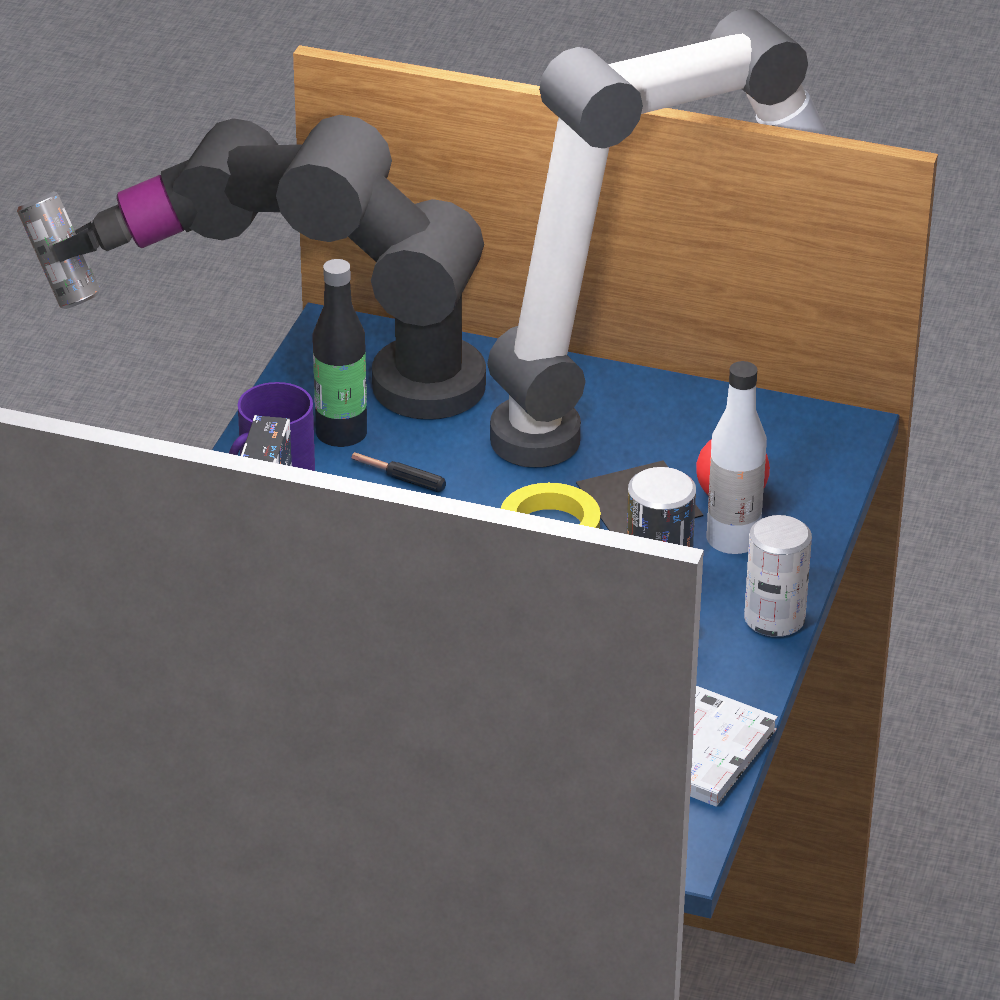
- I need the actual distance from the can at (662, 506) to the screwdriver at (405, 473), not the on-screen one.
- ~35 centimetres
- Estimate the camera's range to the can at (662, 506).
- ~363 centimetres
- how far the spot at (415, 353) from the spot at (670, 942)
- ~103 centimetres
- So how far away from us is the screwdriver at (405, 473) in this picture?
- ~383 centimetres
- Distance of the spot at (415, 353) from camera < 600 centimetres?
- yes
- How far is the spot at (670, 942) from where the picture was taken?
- ~310 centimetres
